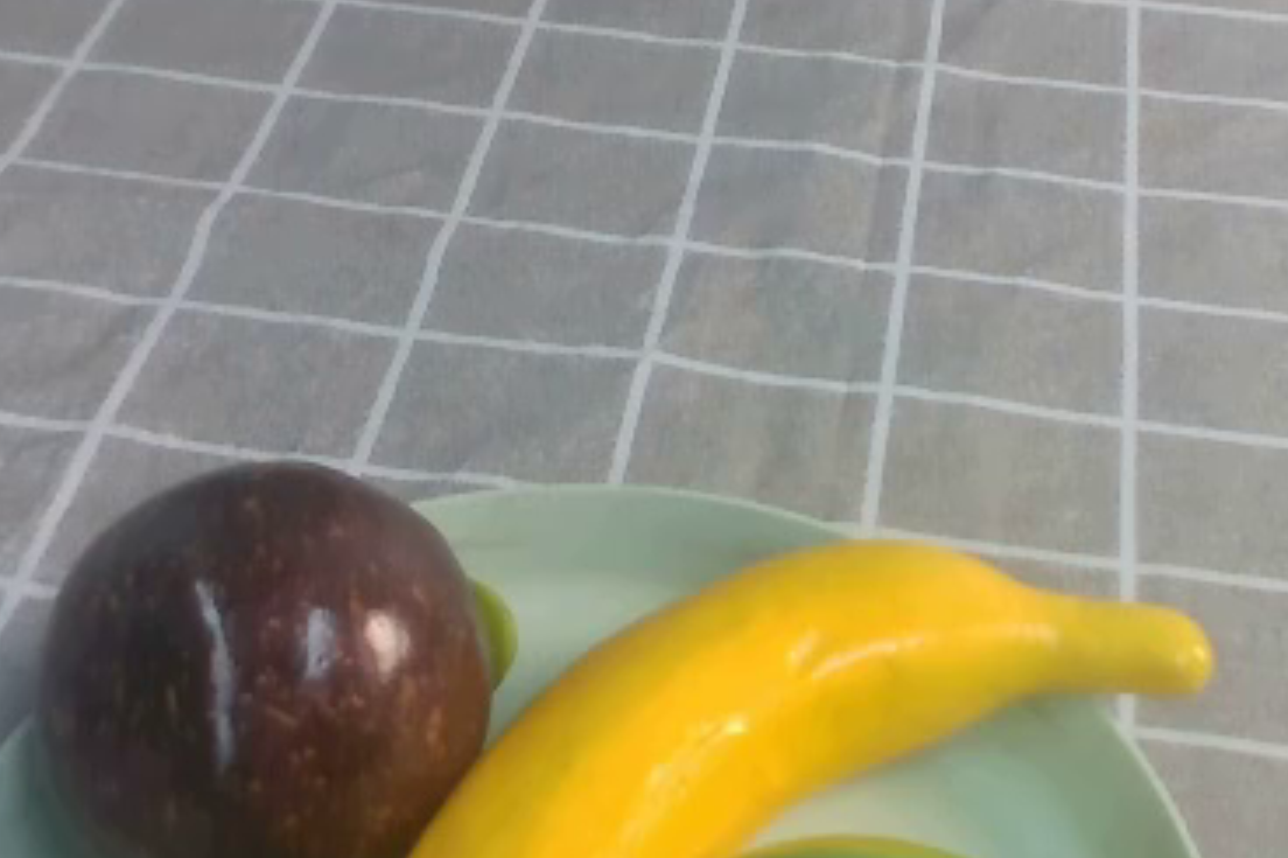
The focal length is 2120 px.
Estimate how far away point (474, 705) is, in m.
0.327
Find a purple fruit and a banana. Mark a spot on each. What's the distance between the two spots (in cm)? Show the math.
Purple fruit: pixel (264, 656), depth ≈ 30.8 cm
Banana: pixel (824, 663), depth ≈ 33.4 cm
Offset in the image plane ≈ 8.1 cm
Depth offset = 33.4 - 30.8 = 2.6 cm
Total distance = √(offset in the image plane² + depth offset²) = √(8.1² + 2.6²) = 8.5 cm
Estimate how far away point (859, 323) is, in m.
0.457
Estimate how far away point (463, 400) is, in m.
0.430
